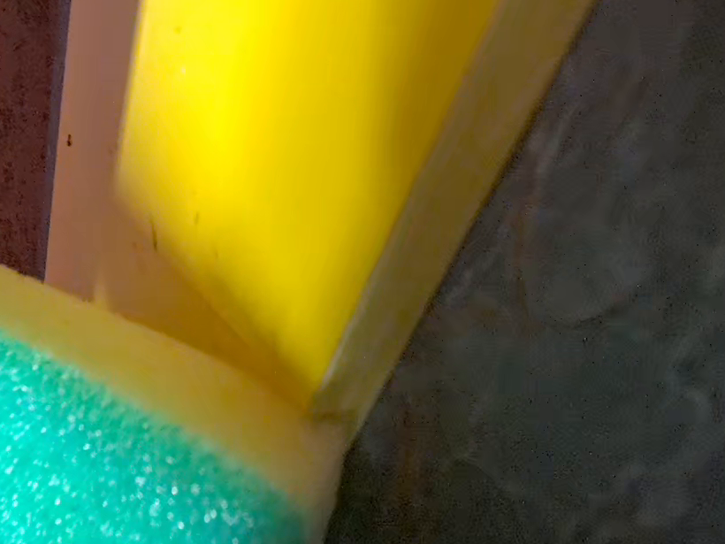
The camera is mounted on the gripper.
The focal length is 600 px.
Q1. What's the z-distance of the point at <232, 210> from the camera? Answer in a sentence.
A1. That's 104 mm.

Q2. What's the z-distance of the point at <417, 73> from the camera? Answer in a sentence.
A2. That's 72 mm.

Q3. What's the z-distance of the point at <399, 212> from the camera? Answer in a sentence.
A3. That's 77 mm.

